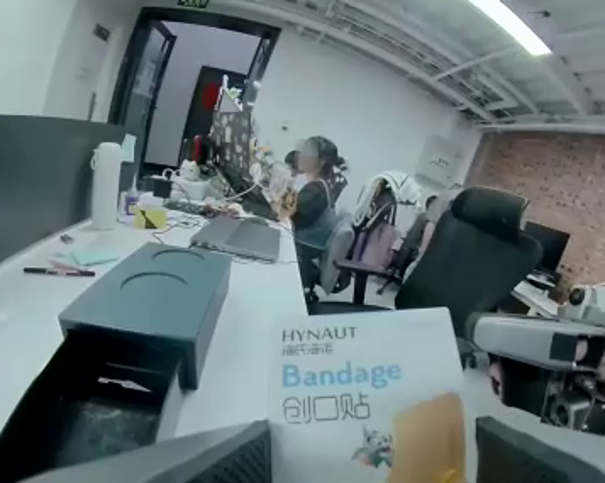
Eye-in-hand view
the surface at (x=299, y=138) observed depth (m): 3.294
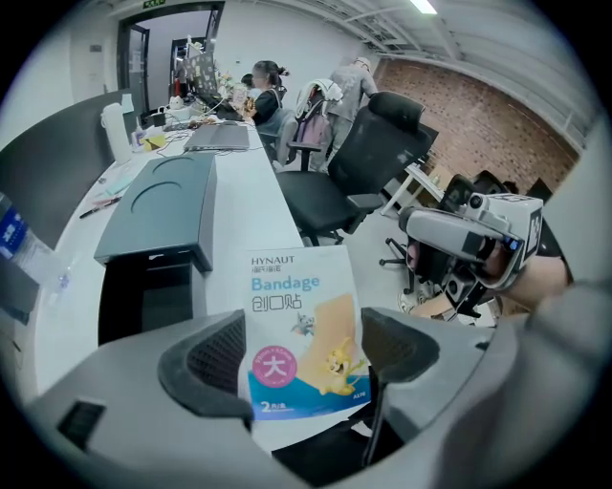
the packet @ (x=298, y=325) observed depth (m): 0.085
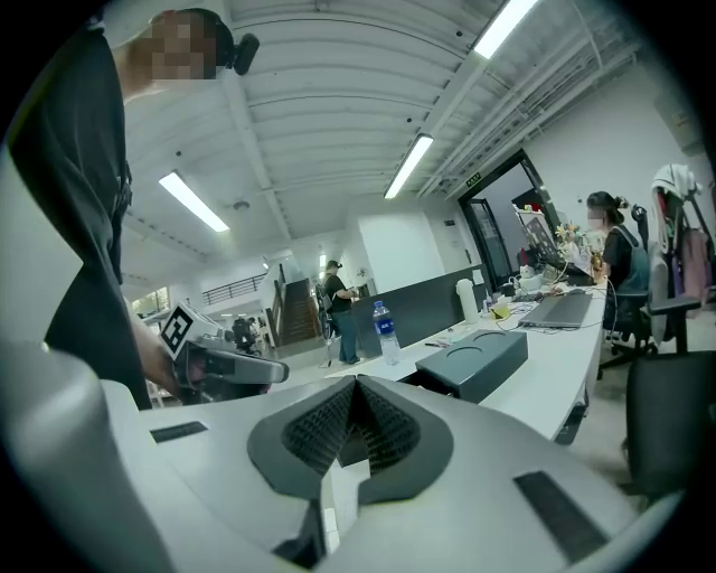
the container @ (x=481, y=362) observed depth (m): 0.269
